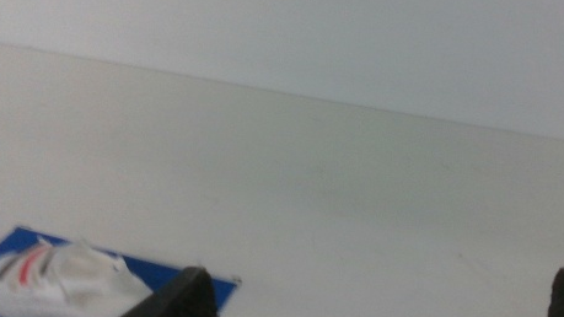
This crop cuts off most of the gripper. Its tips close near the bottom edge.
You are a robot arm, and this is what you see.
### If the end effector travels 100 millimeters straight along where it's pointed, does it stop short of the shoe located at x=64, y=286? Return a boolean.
true

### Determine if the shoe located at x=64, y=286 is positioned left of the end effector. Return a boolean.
true

